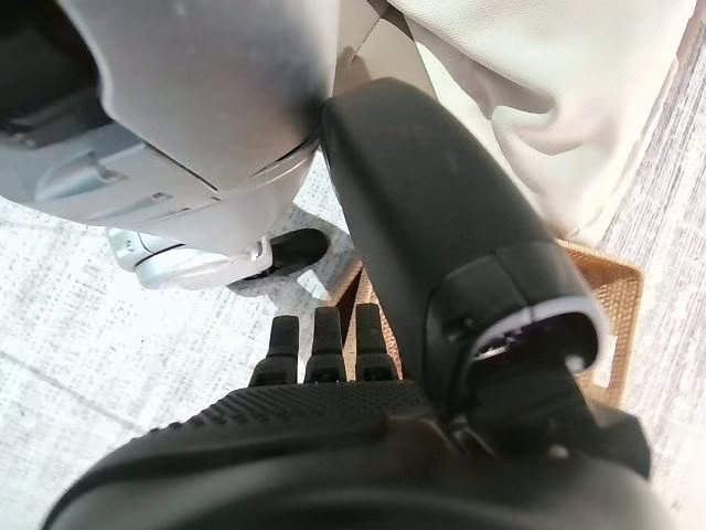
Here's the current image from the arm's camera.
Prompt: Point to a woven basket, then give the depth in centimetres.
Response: (618, 299), 65cm

